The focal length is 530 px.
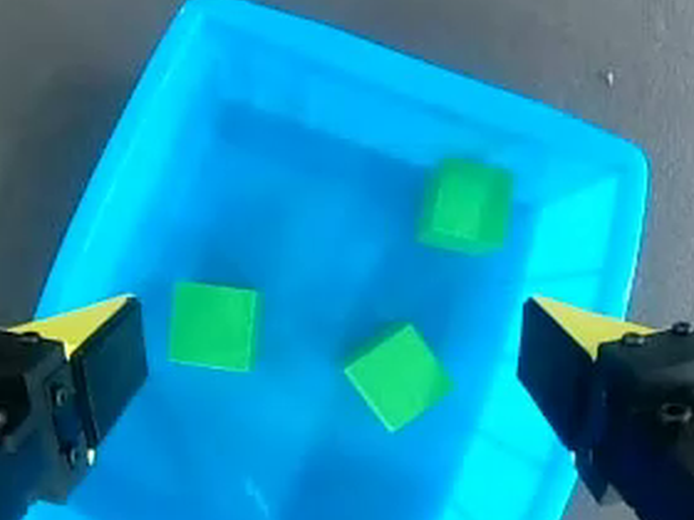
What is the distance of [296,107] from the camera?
195 mm

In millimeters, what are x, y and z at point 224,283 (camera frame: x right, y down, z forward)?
(-49, 11, 209)

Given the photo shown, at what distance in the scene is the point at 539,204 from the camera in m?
0.213

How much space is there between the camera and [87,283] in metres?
0.151

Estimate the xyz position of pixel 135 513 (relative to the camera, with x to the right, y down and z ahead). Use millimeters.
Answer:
(-89, 117, 198)

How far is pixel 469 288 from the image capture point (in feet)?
0.702

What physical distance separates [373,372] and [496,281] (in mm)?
71

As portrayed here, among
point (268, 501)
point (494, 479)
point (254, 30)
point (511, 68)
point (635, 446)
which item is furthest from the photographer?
point (511, 68)

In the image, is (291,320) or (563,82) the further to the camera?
(563,82)

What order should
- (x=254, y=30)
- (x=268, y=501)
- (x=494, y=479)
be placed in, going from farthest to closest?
(x=268, y=501) → (x=494, y=479) → (x=254, y=30)

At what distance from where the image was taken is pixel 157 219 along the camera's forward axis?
0.198m

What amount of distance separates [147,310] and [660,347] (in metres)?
0.183

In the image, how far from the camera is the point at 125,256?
0.178 m

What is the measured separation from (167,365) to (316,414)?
62 millimetres

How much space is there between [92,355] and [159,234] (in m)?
0.122

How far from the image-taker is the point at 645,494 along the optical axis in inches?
2.65

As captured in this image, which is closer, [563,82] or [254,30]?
[254,30]

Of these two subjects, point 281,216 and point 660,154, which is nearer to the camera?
point 281,216

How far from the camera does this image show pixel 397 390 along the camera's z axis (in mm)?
177

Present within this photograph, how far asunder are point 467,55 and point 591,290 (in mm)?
131

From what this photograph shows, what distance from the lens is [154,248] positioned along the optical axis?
202 millimetres

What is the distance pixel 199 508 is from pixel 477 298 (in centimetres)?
14.8

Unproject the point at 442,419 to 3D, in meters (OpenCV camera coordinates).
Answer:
(0.038, 0.068, 0.209)
